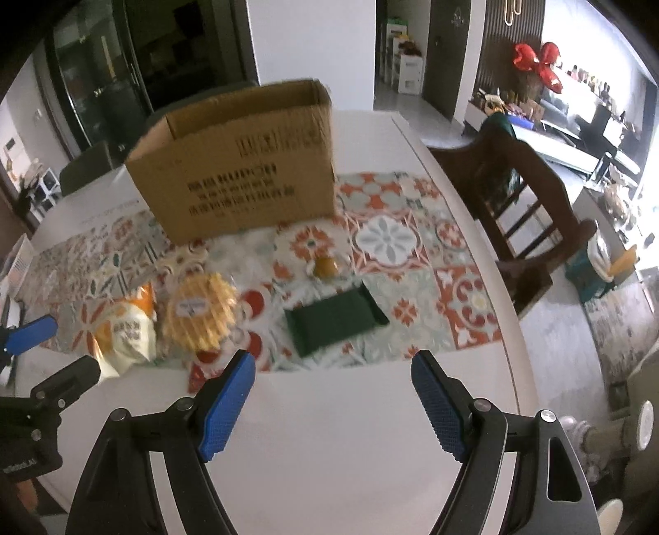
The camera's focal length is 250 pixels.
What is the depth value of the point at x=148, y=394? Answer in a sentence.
The point at x=148, y=394 has a depth from the camera of 20.4 centimeters.
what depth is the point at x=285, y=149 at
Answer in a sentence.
The depth of the point at x=285, y=149 is 22.2 centimeters.
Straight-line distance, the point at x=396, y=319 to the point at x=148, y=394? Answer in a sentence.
The point at x=396, y=319 and the point at x=148, y=394 sit about 28.3 centimeters from each other.
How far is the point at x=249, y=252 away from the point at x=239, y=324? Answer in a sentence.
The real-world distance between the point at x=249, y=252 and the point at x=239, y=324 is approximately 9.4 centimeters.
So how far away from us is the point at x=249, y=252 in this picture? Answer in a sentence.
The depth of the point at x=249, y=252 is 29.7 centimeters.
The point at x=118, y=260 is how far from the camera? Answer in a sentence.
The point at x=118, y=260 appears at a camera distance of 30.8 centimeters.
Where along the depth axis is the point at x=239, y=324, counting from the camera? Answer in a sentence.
Looking through the camera, the point at x=239, y=324 is about 24.8 centimeters away.
